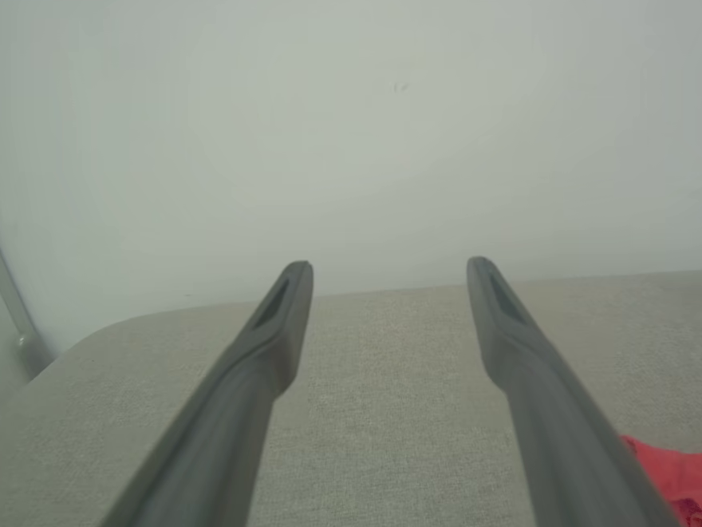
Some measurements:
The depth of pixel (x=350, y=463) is 27.7 cm.
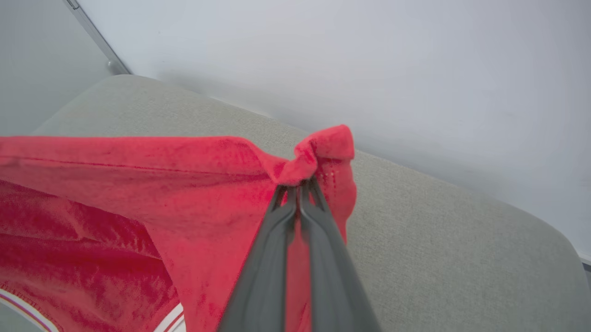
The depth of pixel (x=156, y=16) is 58.0 cm.
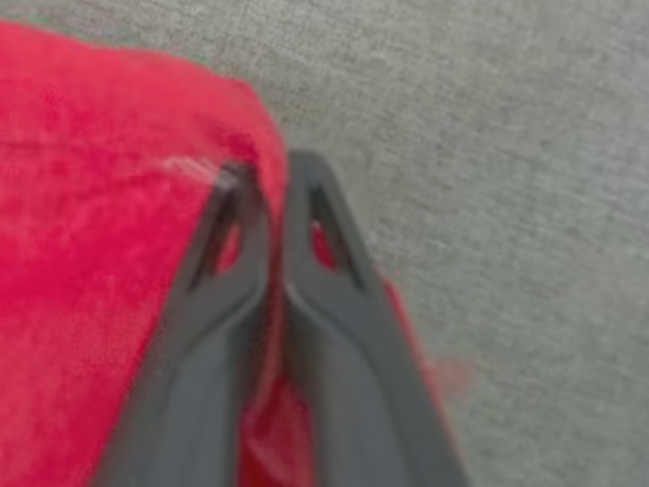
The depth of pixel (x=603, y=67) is 16.9 cm.
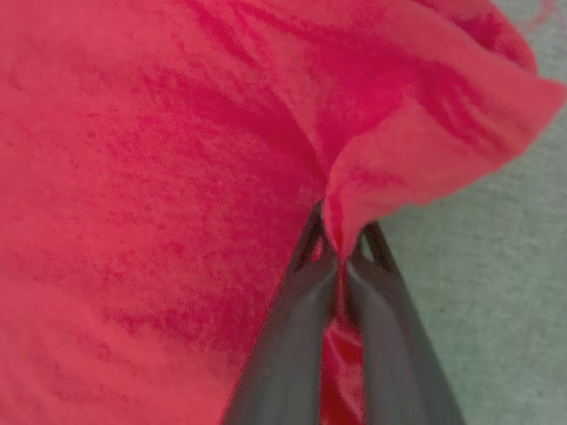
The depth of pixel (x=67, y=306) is 12.3 cm.
